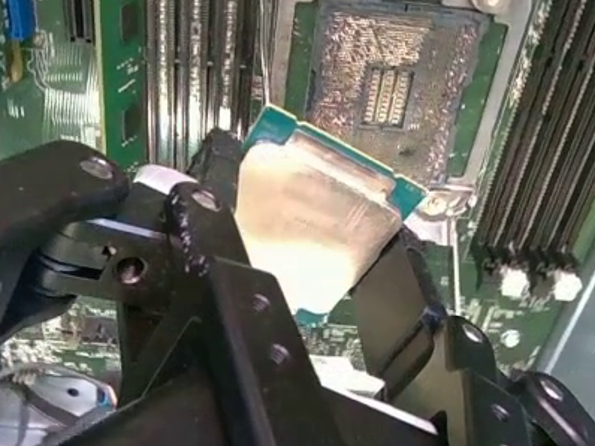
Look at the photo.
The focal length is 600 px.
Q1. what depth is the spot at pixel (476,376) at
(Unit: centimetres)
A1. 10.3 cm

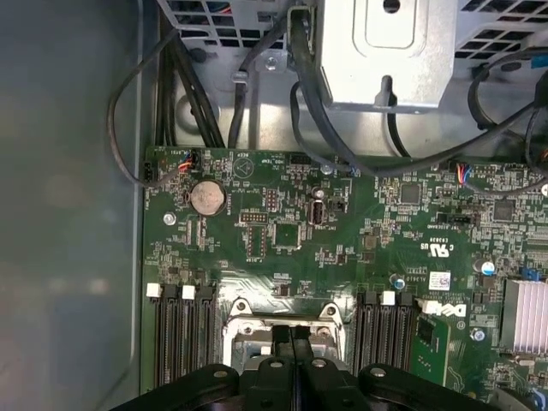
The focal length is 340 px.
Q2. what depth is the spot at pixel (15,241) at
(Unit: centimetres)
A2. 10.9 cm

